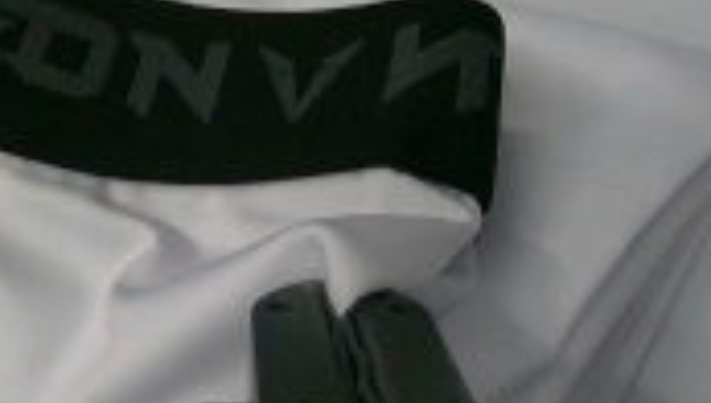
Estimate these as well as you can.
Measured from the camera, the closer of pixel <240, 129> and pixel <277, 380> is pixel <277, 380>.
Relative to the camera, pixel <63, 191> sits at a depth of 139 mm.
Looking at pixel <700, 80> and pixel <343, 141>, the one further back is pixel <700, 80>.
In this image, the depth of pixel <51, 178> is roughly 142 mm.
